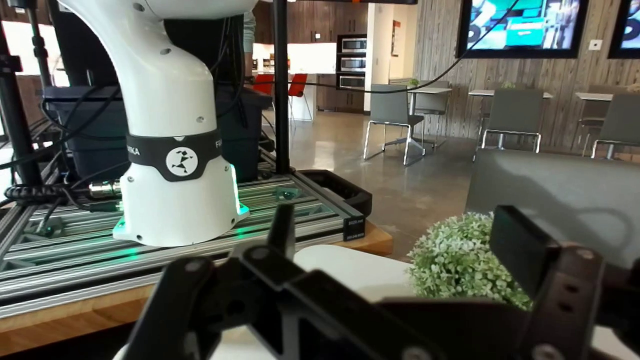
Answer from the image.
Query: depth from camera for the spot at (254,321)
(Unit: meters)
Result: 0.12 meters
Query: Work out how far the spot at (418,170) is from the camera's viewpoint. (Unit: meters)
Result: 3.80 meters
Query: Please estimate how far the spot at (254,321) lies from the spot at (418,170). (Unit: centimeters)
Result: 382 centimeters
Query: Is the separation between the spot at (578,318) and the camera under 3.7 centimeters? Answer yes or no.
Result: No
